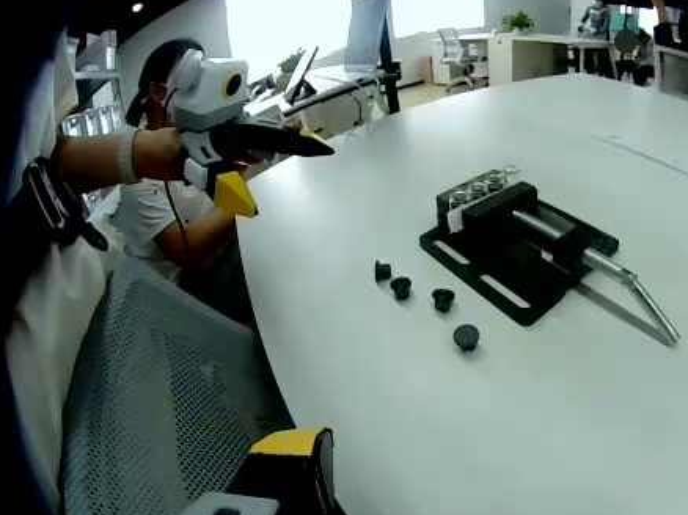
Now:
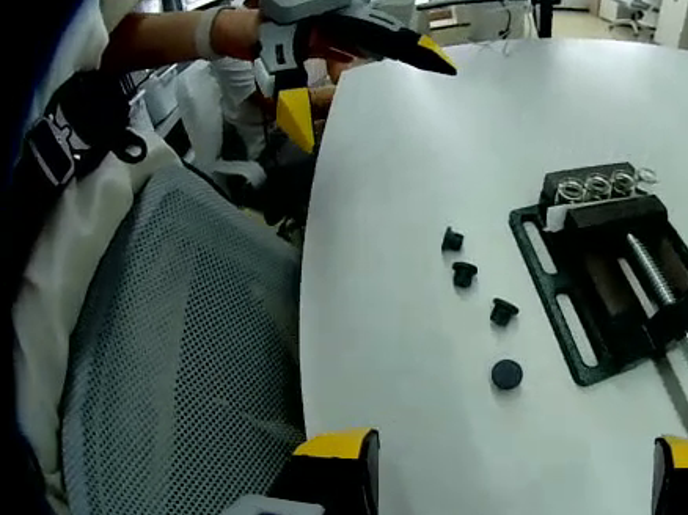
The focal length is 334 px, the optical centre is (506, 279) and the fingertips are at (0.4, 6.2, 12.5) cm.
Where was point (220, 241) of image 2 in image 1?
[186, 323]
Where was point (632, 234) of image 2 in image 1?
[516, 210]
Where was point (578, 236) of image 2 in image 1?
[477, 229]
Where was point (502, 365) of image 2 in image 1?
[461, 330]
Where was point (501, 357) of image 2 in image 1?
[457, 326]
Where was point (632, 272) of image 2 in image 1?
[526, 233]
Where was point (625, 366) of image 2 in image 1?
[554, 300]
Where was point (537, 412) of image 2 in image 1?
[499, 356]
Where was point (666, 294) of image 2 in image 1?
[557, 234]
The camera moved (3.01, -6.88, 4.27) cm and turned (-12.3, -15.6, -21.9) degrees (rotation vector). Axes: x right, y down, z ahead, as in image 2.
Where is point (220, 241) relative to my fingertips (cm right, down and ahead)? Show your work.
In image 1: (186, 323)
Lens distortion: too large to triangulate
Estimated depth ≈ 19.1 cm
Right of the camera ≈ -22.8 cm
Down from the camera ≈ -3.1 cm
Offset = (right, down, depth) - fingertips = (-22.8, -3.1, 19.1) - (0.4, 6.2, 12.5) = (-23.2, -9.3, 6.6) cm
Is that point where the fingertips would close? no
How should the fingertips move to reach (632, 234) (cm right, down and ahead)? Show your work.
In image 1: (516, 210)
Lens distortion: small
Without the rotation = (516, 210) rotated by (12.3, 15.6, 21.9) degrees = (656, 154)
Shift in y = 154 - 234 = -80 px
Pixels from centre = 154 - 279 = -125 px
Depth = (focal length * move down - pixels from centre * move ahead) / shift = (334 * (-6.88) - (-125) * 4.27) / (-80) = (-2297.92 - (-533.75)) / (-80) = -1764.17 / (-80) = 22.1 cm
Right of the camera ≈ 8.8 cm
Down from the camera ≈ -3.1 cm
Offset = (right, down, depth) - fingertips = (8.8, -3.1, 22.1) - (0.4, 6.2, 12.5) = (8.4, -9.3, 9.6) cm
Is that point where the fingertips would close? no
